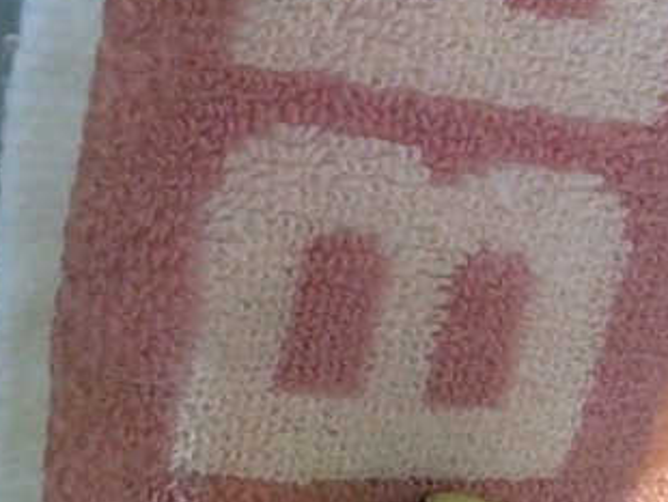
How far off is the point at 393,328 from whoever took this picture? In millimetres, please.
88 millimetres

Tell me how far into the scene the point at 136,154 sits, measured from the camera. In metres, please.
0.081 metres

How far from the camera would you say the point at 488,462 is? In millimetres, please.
93 millimetres

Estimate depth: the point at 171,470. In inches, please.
3.5 inches

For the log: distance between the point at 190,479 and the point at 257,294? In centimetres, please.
2.1 centimetres

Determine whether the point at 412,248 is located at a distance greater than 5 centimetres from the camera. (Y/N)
Y

